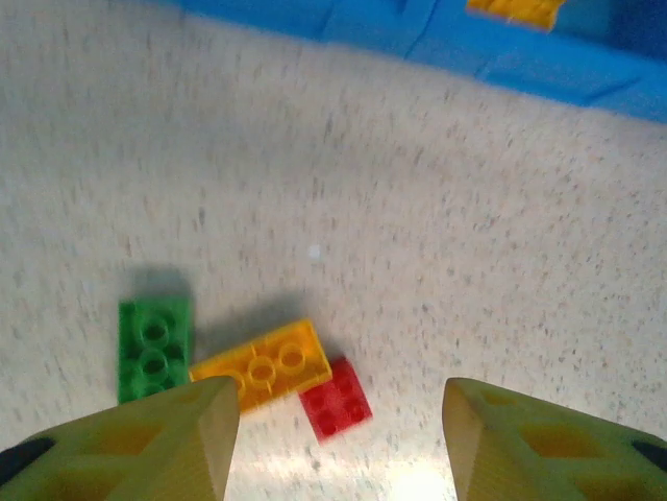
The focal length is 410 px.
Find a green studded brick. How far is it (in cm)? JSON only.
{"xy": [154, 350], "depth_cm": 19.3}
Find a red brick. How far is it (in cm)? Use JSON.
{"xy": [336, 399], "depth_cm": 20.7}
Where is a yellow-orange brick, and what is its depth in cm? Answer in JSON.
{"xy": [266, 365], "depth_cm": 20.0}
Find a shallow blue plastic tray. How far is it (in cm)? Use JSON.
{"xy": [521, 51], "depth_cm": 18.9}
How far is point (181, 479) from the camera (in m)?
0.06
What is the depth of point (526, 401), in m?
0.08
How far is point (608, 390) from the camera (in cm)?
25.8
